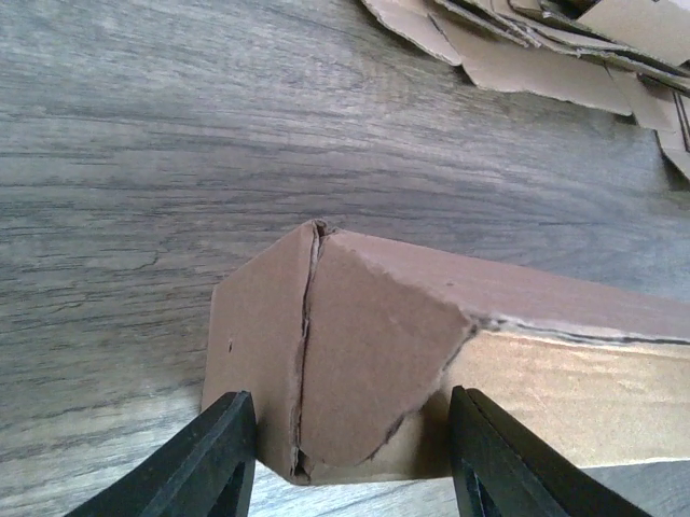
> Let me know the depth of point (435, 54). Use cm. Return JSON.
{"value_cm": 21.1}
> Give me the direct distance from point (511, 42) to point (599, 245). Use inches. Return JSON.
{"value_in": 5.9}
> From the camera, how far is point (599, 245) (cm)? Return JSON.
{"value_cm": 29.3}
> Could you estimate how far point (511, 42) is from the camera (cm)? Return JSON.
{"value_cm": 26.4}
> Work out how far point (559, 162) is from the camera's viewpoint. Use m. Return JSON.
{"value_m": 0.287}
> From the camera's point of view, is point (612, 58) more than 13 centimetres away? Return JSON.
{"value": true}
